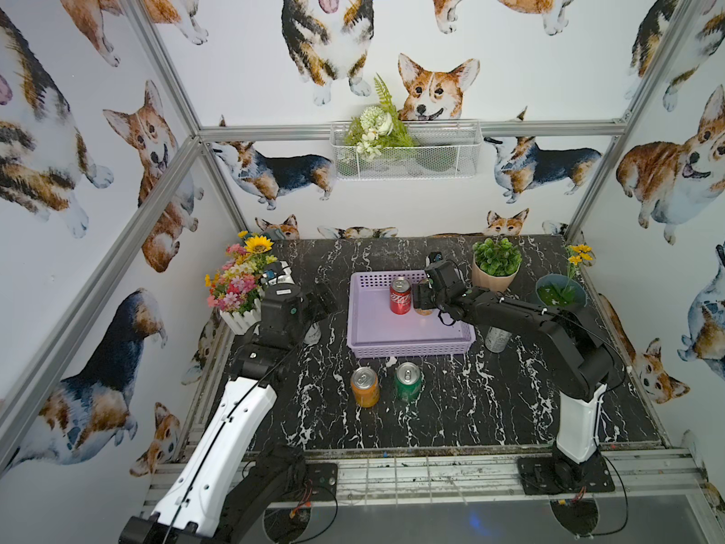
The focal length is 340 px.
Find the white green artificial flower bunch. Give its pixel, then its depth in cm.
(367, 142), 81.1 cm
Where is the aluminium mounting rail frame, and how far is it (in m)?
(668, 475), 0.769 m
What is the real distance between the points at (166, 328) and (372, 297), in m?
0.547
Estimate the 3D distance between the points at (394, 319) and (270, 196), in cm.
57.9
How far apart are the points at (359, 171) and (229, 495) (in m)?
0.741
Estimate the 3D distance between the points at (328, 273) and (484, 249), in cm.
51.8
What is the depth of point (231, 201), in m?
1.103
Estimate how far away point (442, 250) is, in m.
1.220
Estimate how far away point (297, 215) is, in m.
1.203
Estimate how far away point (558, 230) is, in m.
1.277
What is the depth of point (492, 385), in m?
0.895
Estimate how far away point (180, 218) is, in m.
0.874
